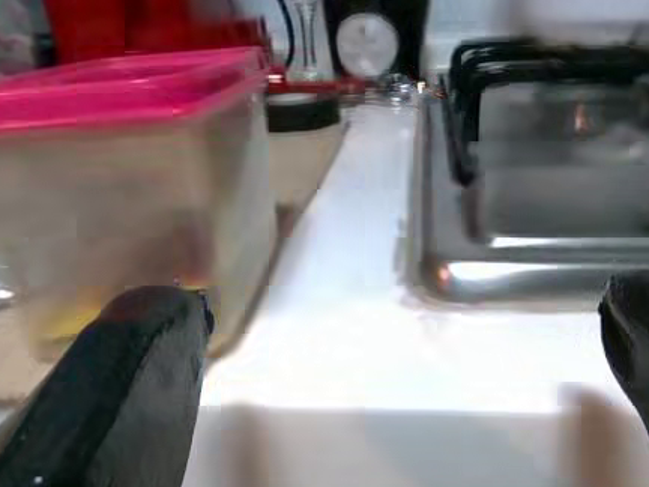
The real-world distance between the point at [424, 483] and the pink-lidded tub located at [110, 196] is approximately 105 mm.
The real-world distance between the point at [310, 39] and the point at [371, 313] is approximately 500 mm.
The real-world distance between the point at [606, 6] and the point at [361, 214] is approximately 297 mm.
